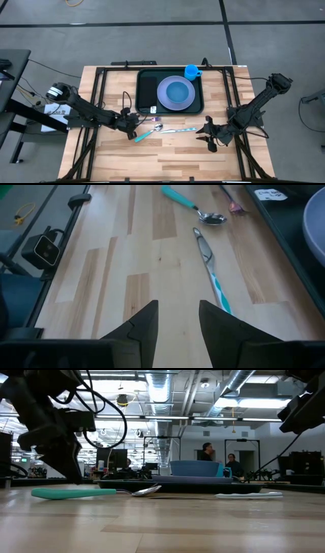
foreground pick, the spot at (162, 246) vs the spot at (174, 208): spot at (162, 246)
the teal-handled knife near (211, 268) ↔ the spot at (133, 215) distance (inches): 8.4
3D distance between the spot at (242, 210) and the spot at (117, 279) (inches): 10.4
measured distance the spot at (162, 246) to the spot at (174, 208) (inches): 4.3
